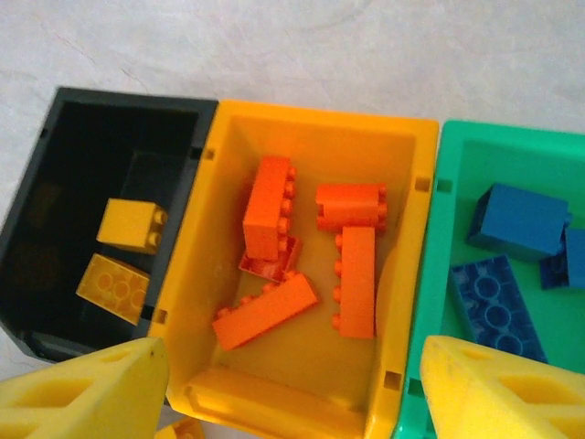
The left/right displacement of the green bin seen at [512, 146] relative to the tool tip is 10.2 centimetres right.
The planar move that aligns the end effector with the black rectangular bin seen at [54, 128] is 15.4 centimetres left and 2.4 centimetres up.
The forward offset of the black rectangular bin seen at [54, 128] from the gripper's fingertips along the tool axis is 16.5 centimetres.
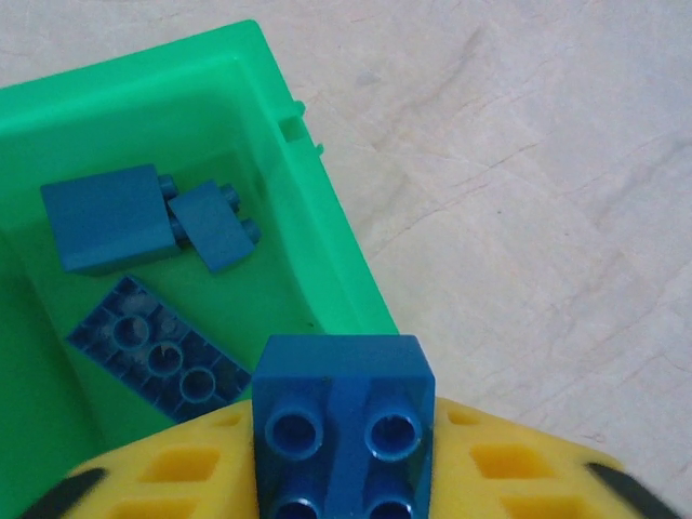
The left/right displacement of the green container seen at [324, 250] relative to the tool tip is 0.5 centimetres left.
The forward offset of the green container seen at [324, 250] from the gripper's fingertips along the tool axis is 4.5 centimetres.
